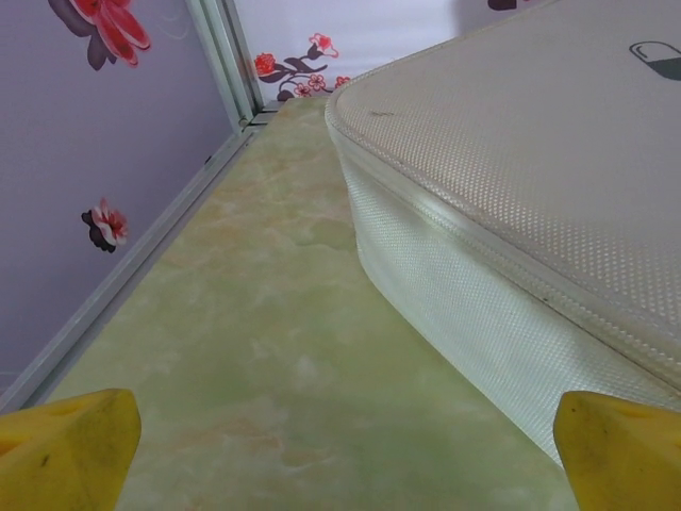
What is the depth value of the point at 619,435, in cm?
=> 7.4 centimetres
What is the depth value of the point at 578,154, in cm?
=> 13.5 centimetres
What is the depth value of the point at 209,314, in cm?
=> 24.0 centimetres
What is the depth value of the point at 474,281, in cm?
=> 14.1 centimetres
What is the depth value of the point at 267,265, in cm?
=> 26.2 centimetres
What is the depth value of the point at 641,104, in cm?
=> 15.0 centimetres
